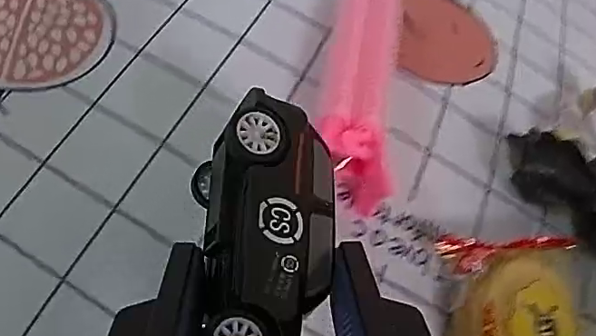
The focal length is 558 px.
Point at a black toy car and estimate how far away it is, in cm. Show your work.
Location: (265, 247)
Edges: (203, 255), (332, 259)
Size in pixels = sqrt((332 - 203)**2 + (259 - 255)**2) = 129 px
Real size ~ 2.7 cm
Depth = focal length * real size / size in pixels = 558 * 2.7 / 129 = 11.7 cm
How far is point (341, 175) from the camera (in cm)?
19.2
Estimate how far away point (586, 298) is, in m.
0.19
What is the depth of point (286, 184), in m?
0.12
